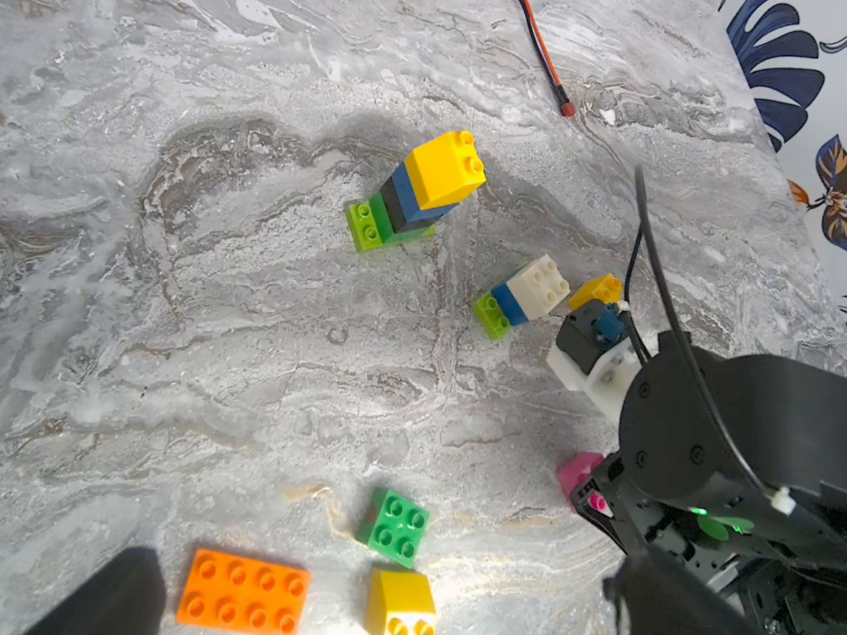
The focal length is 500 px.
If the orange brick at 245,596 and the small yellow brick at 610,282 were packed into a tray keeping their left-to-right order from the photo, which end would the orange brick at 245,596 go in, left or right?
left
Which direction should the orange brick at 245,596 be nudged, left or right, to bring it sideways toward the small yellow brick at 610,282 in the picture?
right
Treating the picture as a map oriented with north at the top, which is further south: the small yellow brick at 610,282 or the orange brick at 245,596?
the orange brick
